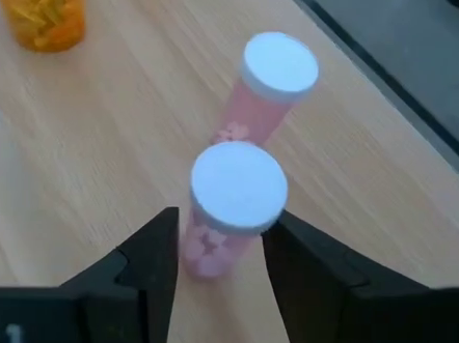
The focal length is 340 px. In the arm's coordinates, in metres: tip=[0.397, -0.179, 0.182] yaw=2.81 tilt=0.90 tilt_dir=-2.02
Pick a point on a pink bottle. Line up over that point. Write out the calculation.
Pink bottle: at (230, 213)
Spot straight below the gripper: (223, 220)
Gap right in the image ≈ -0.004 m
Gap up in the image ≈ -0.008 m (as if seen from straight overhead; perspective puts the point's pixel above the landing spot)
Image right, in the arm's axes = (cos(yaw), sin(yaw)) = (cos(2.81), sin(2.81)) = (-0.946, 0.326)
Image up, in the arm's axes = (-sin(yaw), cos(yaw)) = (-0.326, -0.946)
Move = gap right * image right + gap up * image up = -0.004 * (-0.946, 0.326) + (-0.008) * (-0.326, -0.946) = (0.006, 0.006) m
Target = tip + move = (0.397, -0.179) + (0.006, 0.006) = (0.403, -0.173) m
Length of the move = sqrt(0.006^2 + 0.006^2) = 0.008 m
Already lined up (within 0.02 m)? 0.008 < 0.02, so yes
